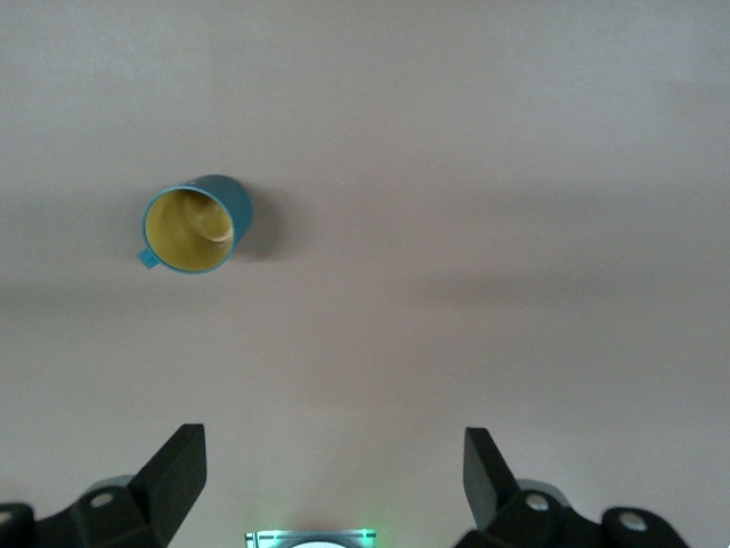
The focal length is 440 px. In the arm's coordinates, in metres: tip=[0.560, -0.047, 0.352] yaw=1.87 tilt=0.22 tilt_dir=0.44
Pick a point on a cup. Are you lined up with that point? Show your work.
Cup: at (196, 222)
Going straight down, the gripper lands at: (344, 227)
Error right in the picture: about -0.164 m
Error up in the picture: about 0.011 m
Picture right, in the arm's axes = (cos(yaw), sin(yaw)) = (cos(1.87), sin(1.87)) = (-0.295, 0.956)
Picture up, in the arm's axes = (-sin(yaw), cos(yaw)) = (-0.956, -0.295)
Move = error right * picture right + error up * picture up = -0.164 * (-0.295, 0.956) + 0.011 * (-0.956, -0.295) = (0.038, -0.160) m
New position = tip + move = (0.560, -0.047) + (0.038, -0.160) = (0.598, -0.207) m
Length of the move = sqrt(0.038^2 + (-0.160)^2) = 0.164 m
Lined up (within 0.02 m)? 0.164 >= 0.02, so no
